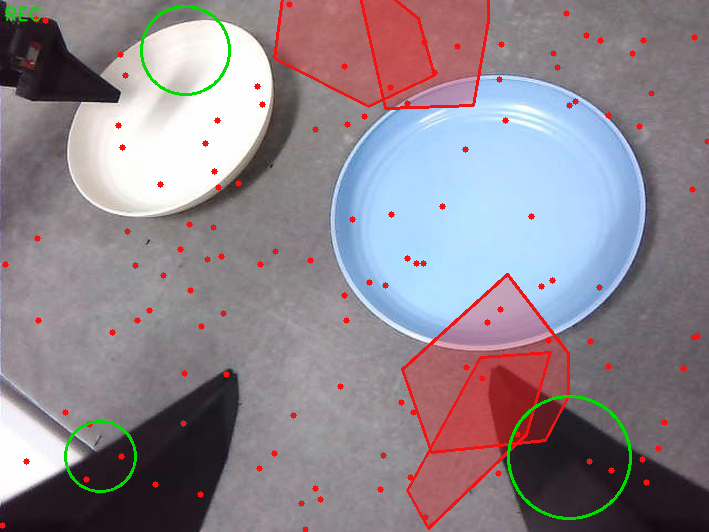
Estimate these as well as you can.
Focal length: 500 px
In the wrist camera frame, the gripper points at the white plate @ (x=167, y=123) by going up.
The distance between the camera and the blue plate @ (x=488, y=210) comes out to 34.6 centimetres.
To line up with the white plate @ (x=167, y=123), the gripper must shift left.
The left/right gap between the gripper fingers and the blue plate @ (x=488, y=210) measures 8.6 centimetres to the right.
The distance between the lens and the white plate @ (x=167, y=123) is 46.0 centimetres.
